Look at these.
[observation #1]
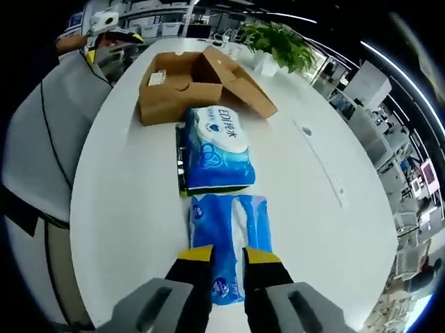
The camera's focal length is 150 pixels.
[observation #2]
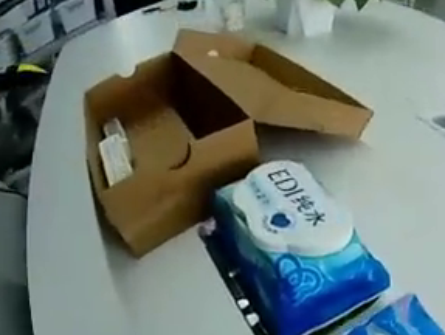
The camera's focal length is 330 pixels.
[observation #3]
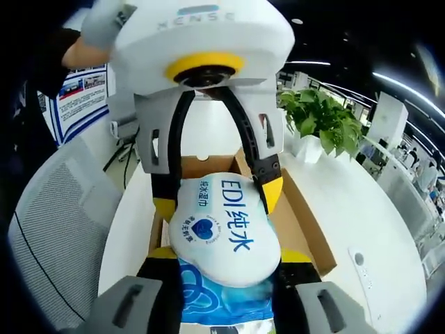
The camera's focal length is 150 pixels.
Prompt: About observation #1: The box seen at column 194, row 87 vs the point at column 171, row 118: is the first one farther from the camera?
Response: No.

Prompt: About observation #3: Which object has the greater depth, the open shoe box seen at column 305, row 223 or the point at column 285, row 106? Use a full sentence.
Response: For the open shoe box seen at column 305, row 223 versus the point at column 285, row 106, the deeper object is the point at column 285, row 106.

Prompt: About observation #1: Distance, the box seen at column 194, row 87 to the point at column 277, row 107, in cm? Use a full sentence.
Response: Taking depth into account, the box seen at column 194, row 87 and the point at column 277, row 107 are 31.5cm apart.

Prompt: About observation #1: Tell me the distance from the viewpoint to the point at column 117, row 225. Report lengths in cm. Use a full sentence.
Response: The distance between the lens and the point at column 117, row 225 is 15.6cm.

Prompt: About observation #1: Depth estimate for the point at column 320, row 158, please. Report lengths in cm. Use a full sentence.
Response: The point at column 320, row 158 is at a depth of 35.3cm.

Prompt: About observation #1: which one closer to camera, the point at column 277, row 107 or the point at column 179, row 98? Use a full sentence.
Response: From the camera's viewpoint, the closer of the point at column 277, row 107 and the point at column 179, row 98 is the point at column 179, row 98.

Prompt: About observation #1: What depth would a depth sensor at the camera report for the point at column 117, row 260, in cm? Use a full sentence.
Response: The distance from the camera to the point at column 117, row 260 is 13.3cm.

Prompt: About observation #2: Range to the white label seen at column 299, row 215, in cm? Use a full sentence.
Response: Measured from the camera, the white label seen at column 299, row 215 is 22.8cm away.

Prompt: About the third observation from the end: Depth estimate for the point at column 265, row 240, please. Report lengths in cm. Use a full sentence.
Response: Measured from the camera, the point at column 265, row 240 is 14.5cm away.

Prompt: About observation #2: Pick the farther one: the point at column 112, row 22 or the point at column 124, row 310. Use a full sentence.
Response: From the camera's viewpoint, the farther of the point at column 112, row 22 and the point at column 124, row 310 is the point at column 112, row 22.

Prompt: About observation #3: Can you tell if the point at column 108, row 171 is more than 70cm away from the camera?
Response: Yes.

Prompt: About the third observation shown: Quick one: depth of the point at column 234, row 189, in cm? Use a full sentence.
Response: The depth of the point at column 234, row 189 is 12.3cm.

